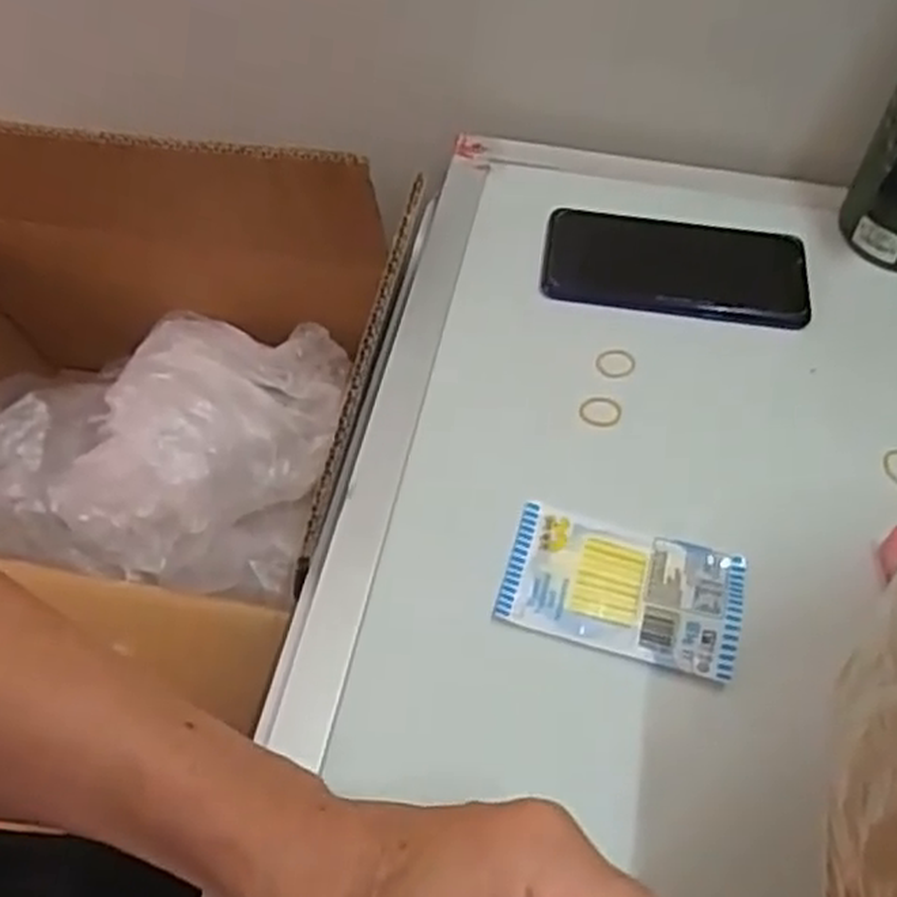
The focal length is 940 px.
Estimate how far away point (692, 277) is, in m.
0.539
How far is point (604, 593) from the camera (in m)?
0.414
